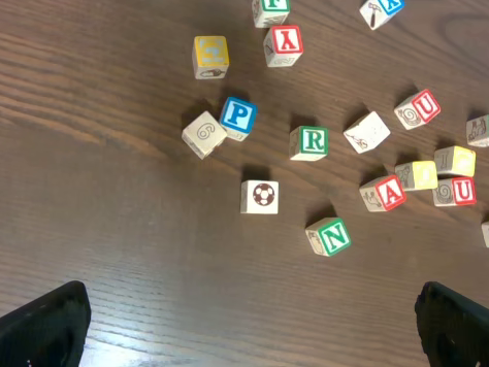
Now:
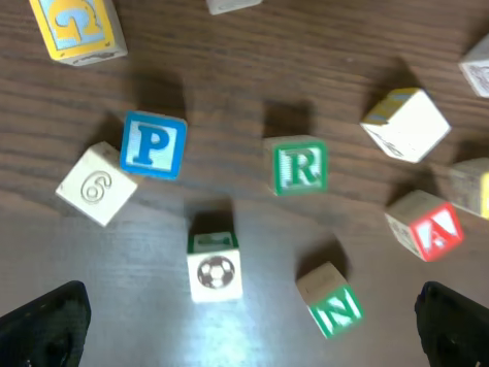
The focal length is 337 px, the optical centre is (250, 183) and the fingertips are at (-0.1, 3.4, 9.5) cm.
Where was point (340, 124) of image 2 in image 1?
[332, 132]
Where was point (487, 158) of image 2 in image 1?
[414, 160]
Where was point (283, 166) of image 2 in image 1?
[305, 137]
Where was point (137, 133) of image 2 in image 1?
[232, 107]
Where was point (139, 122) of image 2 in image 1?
[234, 102]
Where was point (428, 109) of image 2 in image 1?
[378, 121]
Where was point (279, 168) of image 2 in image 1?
[302, 138]
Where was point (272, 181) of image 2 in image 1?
[298, 146]
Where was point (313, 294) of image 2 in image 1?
[318, 226]
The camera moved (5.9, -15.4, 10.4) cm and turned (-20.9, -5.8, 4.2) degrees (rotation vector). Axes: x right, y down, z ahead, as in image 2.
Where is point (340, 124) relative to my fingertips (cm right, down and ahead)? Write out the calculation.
In image 1: (332, 132)
Lens distortion: small
Corrected for the turn = (332, 132) rotated by (20.9, 5.8, -4.2) degrees = (374, -21)
Disparity in y = -21 - 124 = -145 px
Pixels from centre = -21 - 183 = -204 px
Depth = (focal length · move down - pixels from centre · move ahead) / disparity = (337 · (-15.4) - (-204) · 10.4) / (-145) = (-5189.8 - (-2121.6)) / (-145) = -3068.2 / (-145) = 21.2 cm
Right of the camera = (x - centre x) · depth / focal length = (340 - 250) · 21.2 / 337 = 5.7 cm
Down from the camera = (y - centre y) · depth / focal length = (124 - 183) · 21.2 / 337 = -3.7 cm
Offset = (right, down, depth) - fingertips = (5.7, -3.7, 21.2) - (-0.1, 3.4, 9.5) = (5.8, -7.1, 11.7) cm
Between the fingers? no
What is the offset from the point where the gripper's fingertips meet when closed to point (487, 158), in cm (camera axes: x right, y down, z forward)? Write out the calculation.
In image 1: (414, 160)
Lens distortion: small
Corrected for the turn = (414, 160) rotated by (20.9, 5.8, -4.2) degrees = (473, 5)
Disparity in y = 5 - 158 = -153 px
Pixels from centre = 5 - 183 = -178 px
Depth = (focal length · move down - pixels from centre · move ahead) / disparity = (337 · (-15.4) - (-178) · 10.4) / (-153) = (-5189.8 - (-1851.2)) / (-153) = -3338.6 / (-153) = 21.8 cm
Right of the camera ≈ 15.5 cm
Down from the camera ≈ -1.7 cm
Offset = (right, down, depth) - fingertips = (15.5, -1.7, 21.8) - (-0.1, 3.4, 9.5) = (15.6, -5.1, 12.3) cm
Between the fingers? no
